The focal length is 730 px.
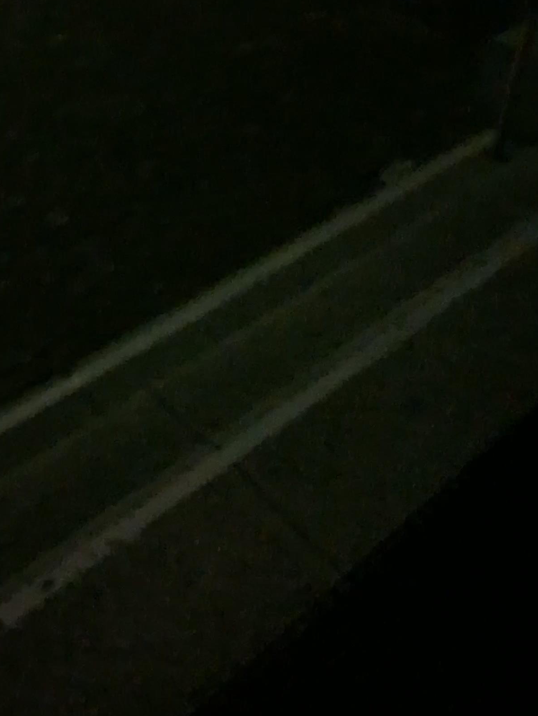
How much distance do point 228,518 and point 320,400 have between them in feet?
1.19

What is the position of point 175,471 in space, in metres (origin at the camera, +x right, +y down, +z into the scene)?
(-0.20, 0.25, 1.59)

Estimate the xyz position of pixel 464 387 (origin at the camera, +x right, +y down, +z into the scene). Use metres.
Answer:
(0.45, 0.07, 1.68)

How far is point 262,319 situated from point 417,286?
0.46 metres

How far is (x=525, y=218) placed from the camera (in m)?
2.21

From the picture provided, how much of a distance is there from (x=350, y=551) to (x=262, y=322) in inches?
34.7

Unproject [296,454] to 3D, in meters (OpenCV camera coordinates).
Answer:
(0.06, 0.21, 1.57)

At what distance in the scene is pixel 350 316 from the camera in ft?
6.67

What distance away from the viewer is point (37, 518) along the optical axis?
1631 mm

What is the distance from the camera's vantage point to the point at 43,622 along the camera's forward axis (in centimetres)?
132

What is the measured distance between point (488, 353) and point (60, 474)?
1.06 m

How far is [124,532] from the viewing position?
1.45 m

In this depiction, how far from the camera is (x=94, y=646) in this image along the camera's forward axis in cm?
129

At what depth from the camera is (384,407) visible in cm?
165

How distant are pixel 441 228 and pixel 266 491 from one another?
4.02 ft

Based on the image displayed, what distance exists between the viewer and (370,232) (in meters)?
2.50

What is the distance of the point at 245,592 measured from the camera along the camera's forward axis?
53.6 inches

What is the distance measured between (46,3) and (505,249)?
3.24 meters
